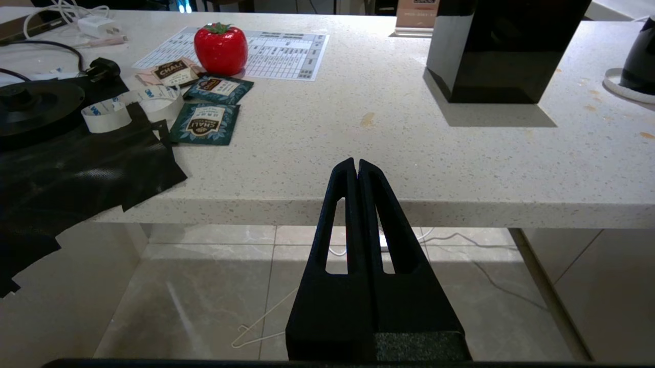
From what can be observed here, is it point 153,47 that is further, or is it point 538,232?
point 538,232

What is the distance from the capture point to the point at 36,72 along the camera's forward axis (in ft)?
1.722

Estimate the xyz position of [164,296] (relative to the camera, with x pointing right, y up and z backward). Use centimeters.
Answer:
(-59.1, -38.6, -119.8)

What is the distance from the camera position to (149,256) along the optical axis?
131.3 cm

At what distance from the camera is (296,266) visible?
1288 mm

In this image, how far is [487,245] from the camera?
54.04 inches

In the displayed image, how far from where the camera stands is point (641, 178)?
36.6cm

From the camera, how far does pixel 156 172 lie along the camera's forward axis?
343 mm

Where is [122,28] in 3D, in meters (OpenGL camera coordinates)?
(-0.426, 0.332, -0.685)

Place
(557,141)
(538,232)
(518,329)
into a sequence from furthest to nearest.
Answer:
1. (538,232)
2. (518,329)
3. (557,141)

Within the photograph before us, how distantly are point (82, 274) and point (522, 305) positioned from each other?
1463 millimetres

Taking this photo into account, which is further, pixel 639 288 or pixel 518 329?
pixel 518 329

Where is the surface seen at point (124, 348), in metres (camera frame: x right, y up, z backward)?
(-0.655, -0.512, -1.067)

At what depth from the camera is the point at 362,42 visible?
656 millimetres

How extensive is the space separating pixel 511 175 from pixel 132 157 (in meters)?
0.410

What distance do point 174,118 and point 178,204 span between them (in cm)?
14.8

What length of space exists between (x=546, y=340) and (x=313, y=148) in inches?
45.86

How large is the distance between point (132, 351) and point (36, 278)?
37.2cm

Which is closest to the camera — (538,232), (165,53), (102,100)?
(102,100)

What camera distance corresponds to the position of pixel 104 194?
0.331 metres

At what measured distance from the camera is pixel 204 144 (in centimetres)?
39.2

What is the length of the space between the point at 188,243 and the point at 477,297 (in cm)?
113.7
